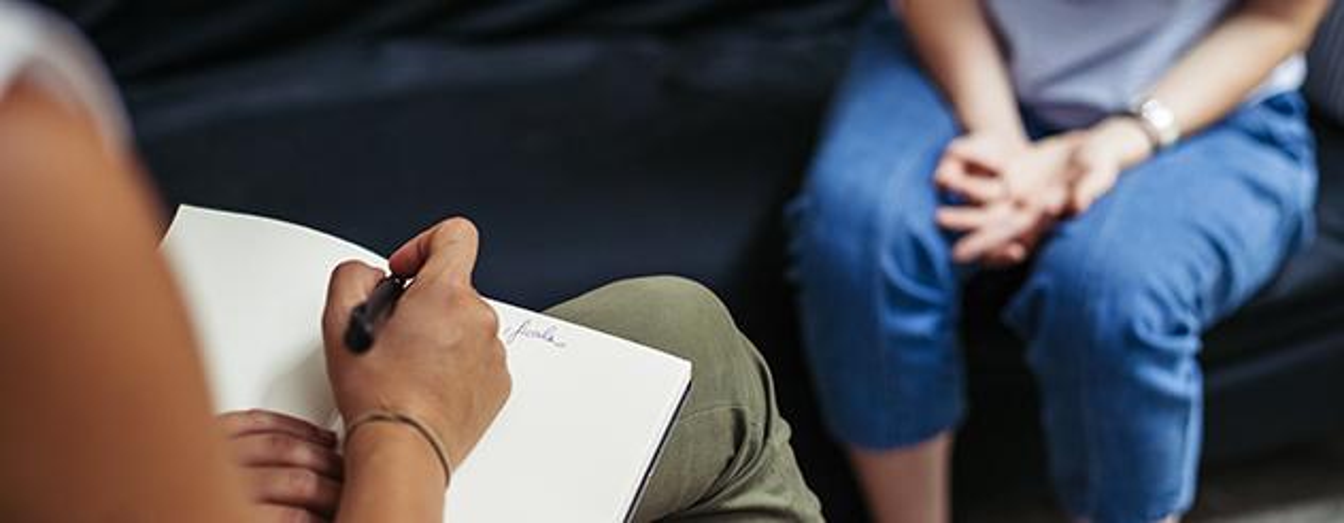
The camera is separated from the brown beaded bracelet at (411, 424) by 4.4 ft.
